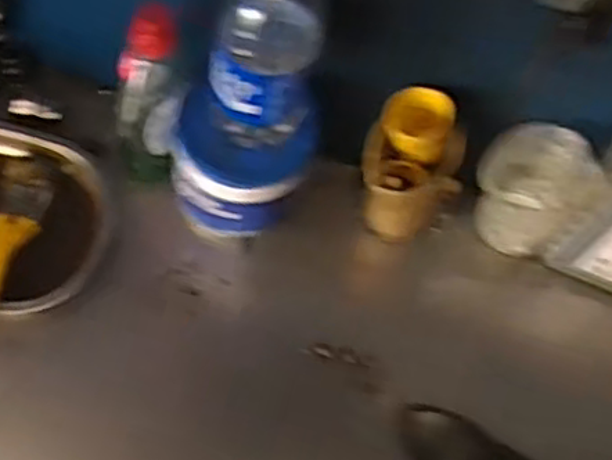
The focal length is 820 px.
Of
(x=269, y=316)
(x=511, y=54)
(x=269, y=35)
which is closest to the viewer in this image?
(x=269, y=35)

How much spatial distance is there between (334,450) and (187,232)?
0.207 m

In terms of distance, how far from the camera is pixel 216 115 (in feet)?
1.899

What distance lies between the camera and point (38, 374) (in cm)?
56.1

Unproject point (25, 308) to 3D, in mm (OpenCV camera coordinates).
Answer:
(-205, 56, 577)

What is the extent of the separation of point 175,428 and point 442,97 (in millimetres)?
295

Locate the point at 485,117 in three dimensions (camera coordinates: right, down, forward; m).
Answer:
(0.119, -0.075, 0.600)

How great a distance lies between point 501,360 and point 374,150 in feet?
0.645

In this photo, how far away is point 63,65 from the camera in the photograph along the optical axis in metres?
0.692

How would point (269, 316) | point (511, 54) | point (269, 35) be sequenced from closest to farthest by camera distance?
point (269, 35)
point (511, 54)
point (269, 316)

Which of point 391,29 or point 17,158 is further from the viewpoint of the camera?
point 17,158

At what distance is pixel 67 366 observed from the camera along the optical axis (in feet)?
1.863

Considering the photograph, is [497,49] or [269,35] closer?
[269,35]

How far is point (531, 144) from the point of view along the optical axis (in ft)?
2.146

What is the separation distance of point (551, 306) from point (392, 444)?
19.6 cm

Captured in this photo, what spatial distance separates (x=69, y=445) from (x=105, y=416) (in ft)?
0.106

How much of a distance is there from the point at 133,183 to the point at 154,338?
137mm

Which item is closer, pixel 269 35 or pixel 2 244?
pixel 269 35

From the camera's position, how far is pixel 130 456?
549 mm

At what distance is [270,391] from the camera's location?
59.4cm

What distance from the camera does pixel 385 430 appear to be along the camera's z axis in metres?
0.594

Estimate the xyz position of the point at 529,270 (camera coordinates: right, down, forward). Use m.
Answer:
(0.177, 0.035, 0.697)

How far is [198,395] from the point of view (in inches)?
22.86
